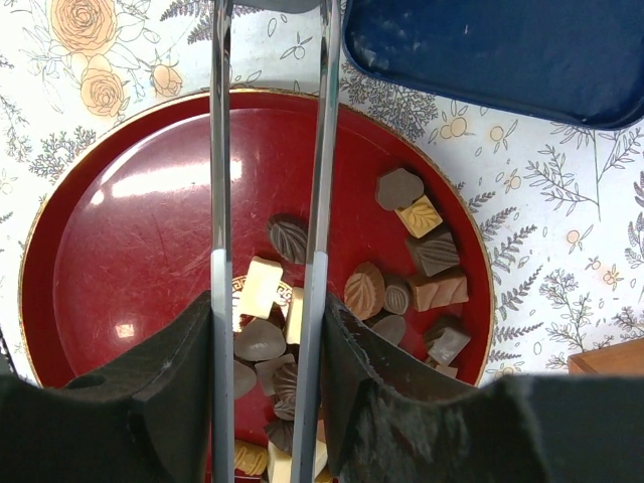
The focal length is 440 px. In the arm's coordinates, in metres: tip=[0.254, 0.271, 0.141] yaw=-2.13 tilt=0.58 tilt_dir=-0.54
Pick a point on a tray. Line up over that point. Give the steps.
Tray: pixel (570, 60)
Going straight down, the gripper lands at: (274, 217)
Error right in the picture ≈ 0.170 m
Error up in the picture ≈ 0.089 m
Picture right, in the arm's axes = (cos(yaw), sin(yaw)) = (cos(-2.13), sin(-2.13)) = (-0.531, -0.848)
Picture up, in the arm's axes = (-sin(yaw), cos(yaw)) = (0.848, -0.531)
Move = error right * picture right + error up * picture up = 0.170 * (-0.531, -0.848) + 0.089 * (0.848, -0.531) = (-0.015, -0.191) m
New position = tip + move = (0.254, 0.271) + (-0.015, -0.191) = (0.239, 0.080) m
Distance to move = sqrt((-0.015)^2 + (-0.191)^2) = 0.192 m
Lined up already (within 0.02 m)? 0.192 >= 0.02, so no
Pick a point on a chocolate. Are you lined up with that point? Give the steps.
Chocolate: pixel (286, 226)
Going straight down, the gripper lands at: (274, 217)
Error right in the picture ≈ 0.008 m
Error up in the picture ≈ -0.005 m
Picture right, in the arm's axes = (cos(yaw), sin(yaw)) = (cos(-2.13), sin(-2.13)) = (-0.531, -0.848)
Picture up, in the arm's axes = (-sin(yaw), cos(yaw)) = (0.848, -0.531)
Move = error right * picture right + error up * picture up = 0.008 * (-0.531, -0.848) + (-0.005) * (0.848, -0.531) = (-0.008, -0.004) m
New position = tip + move = (0.254, 0.271) + (-0.008, -0.004) = (0.246, 0.267) m
Distance to move = sqrt((-0.008)^2 + (-0.004)^2) = 0.009 m
Lined up (within 0.02 m)? 0.009 < 0.02, so yes
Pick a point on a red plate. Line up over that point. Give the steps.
Red plate: pixel (117, 267)
Going straight down, the gripper lands at: (274, 217)
Error right in the picture ≈ -0.105 m
Error up in the picture ≈ -0.036 m
Picture right, in the arm's axes = (cos(yaw), sin(yaw)) = (cos(-2.13), sin(-2.13)) = (-0.531, -0.848)
Picture up, in the arm's axes = (-sin(yaw), cos(yaw)) = (0.848, -0.531)
Move = error right * picture right + error up * picture up = -0.105 * (-0.531, -0.848) + (-0.036) * (0.848, -0.531) = (0.025, 0.108) m
New position = tip + move = (0.254, 0.271) + (0.025, 0.108) = (0.279, 0.379) m
Distance to move = sqrt(0.025^2 + 0.108^2) = 0.111 m
Lined up already (within 0.02 m)? 0.111 >= 0.02, so no
